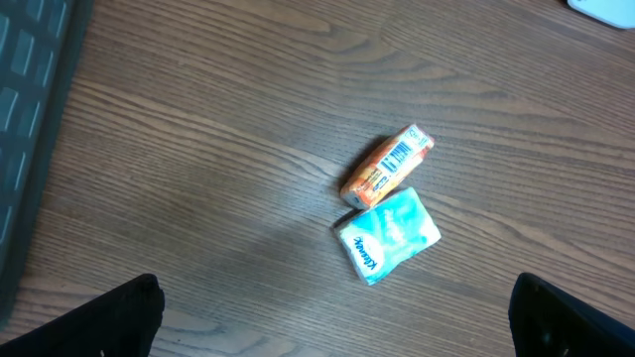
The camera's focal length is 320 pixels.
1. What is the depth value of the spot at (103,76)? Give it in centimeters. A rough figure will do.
about 27 cm
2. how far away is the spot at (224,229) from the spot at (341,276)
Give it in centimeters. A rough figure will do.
about 11 cm
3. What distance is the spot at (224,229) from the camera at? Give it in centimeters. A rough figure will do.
about 28 cm
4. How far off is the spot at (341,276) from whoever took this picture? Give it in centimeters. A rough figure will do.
about 29 cm
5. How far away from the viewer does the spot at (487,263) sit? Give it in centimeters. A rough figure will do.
about 30 cm
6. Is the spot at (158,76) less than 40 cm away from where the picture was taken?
yes
